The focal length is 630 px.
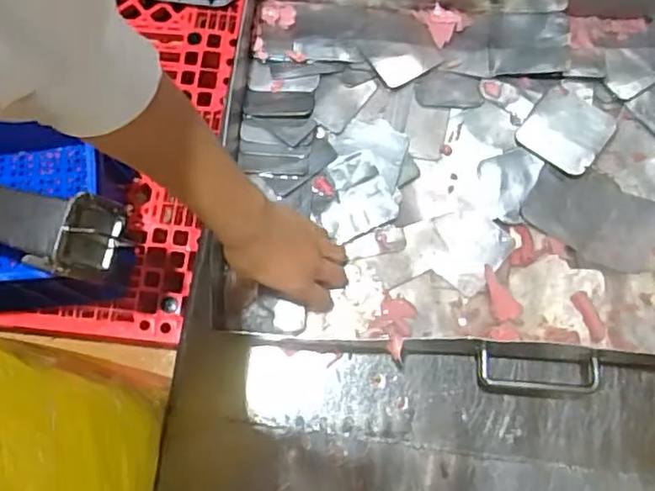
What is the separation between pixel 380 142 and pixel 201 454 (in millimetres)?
389

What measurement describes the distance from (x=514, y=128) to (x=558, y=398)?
0.299 meters

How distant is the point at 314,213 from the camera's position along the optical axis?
0.687m

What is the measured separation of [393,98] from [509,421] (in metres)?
0.378

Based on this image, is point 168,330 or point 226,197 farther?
point 168,330

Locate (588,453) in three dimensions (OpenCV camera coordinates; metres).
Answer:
(0.275, 0.220, 0.665)

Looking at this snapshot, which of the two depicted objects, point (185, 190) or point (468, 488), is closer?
point (185, 190)

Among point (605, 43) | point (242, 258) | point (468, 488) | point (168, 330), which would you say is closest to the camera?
point (242, 258)

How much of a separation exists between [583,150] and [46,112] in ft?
1.757

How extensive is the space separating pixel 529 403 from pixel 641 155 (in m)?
0.298

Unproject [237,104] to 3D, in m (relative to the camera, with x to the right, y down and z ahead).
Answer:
(-0.103, -0.162, 0.721)

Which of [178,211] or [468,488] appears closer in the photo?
[468,488]

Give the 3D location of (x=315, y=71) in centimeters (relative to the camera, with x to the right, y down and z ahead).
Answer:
(-1.4, -19.9, 72.0)

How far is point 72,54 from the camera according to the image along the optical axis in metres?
0.364

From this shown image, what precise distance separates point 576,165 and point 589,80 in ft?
0.345

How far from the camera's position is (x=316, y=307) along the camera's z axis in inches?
25.45

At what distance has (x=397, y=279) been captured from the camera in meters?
0.670

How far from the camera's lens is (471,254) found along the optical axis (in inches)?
26.42

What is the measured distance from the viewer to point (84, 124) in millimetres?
411

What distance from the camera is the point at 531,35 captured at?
0.719 metres

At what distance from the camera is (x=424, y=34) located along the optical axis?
2.403ft

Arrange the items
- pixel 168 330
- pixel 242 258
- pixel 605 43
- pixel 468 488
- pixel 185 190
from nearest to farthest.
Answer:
pixel 185 190 → pixel 242 258 → pixel 468 488 → pixel 605 43 → pixel 168 330

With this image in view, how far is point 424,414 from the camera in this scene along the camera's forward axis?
0.679 m
